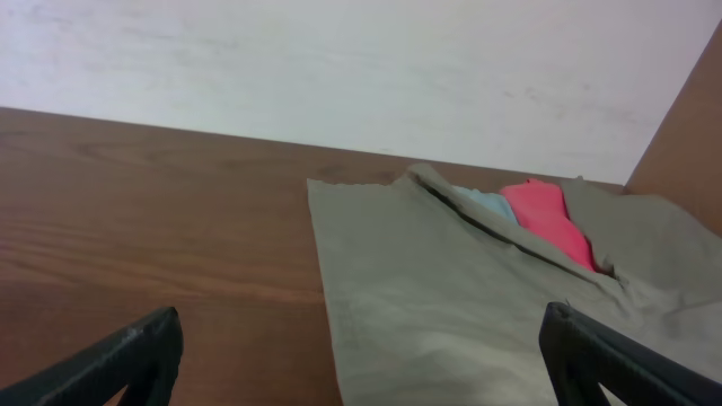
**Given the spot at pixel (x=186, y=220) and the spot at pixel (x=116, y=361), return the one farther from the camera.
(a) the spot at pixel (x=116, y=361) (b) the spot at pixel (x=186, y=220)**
b

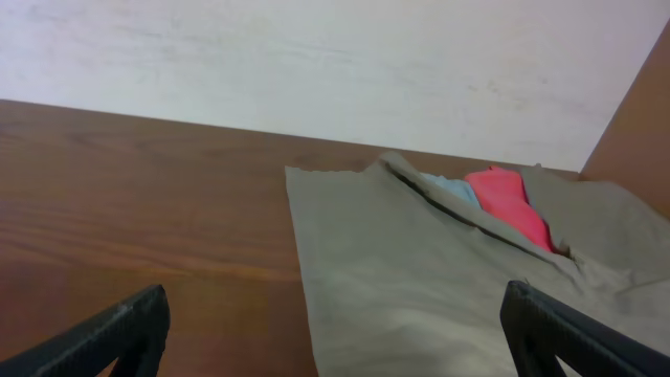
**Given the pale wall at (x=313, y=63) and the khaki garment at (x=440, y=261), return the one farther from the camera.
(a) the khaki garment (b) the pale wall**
b

